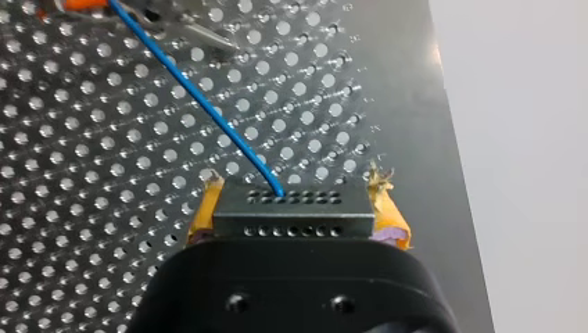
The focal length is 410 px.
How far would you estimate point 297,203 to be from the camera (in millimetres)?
113

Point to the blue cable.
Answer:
(208, 104)

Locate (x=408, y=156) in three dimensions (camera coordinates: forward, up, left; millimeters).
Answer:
(281, 10, -78)

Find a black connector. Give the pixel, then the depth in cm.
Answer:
(294, 215), 10.8 cm

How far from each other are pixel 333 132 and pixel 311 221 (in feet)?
0.588

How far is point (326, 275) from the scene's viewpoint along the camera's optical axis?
0.081 m

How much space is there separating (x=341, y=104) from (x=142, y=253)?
0.183 m

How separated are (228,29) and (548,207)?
0.252m

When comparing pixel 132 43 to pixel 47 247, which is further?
pixel 47 247

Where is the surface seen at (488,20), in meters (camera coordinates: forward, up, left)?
(0.273, 0.099, -0.128)

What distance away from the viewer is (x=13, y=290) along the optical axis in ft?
1.069

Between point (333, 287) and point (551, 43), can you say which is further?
point (551, 43)

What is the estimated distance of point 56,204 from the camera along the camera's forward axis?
30.9cm

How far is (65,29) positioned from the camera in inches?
11.15

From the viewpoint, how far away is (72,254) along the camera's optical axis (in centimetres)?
31.6

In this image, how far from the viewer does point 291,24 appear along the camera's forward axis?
0.271 metres

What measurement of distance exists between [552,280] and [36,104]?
391 mm

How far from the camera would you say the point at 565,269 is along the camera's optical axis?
300 mm

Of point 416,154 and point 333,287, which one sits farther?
point 416,154
